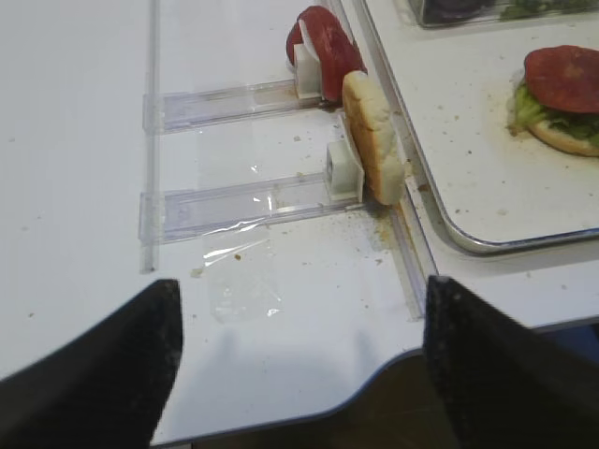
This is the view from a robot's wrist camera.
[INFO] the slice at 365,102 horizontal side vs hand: right
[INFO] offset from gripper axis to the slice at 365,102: 1.4 inches to the right, 1.1 inches up
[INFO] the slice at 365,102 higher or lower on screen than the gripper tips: higher
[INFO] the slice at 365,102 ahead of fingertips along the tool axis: 6.1 inches
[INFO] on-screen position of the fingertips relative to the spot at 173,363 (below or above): above
